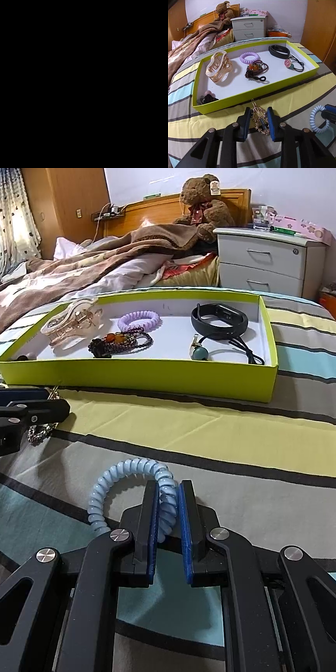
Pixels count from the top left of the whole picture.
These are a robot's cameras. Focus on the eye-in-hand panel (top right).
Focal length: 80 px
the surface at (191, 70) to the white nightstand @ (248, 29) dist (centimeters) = 83
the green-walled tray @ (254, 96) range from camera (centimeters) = 13
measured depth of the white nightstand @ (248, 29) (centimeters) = 77
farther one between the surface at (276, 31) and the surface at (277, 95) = surface at (276, 31)
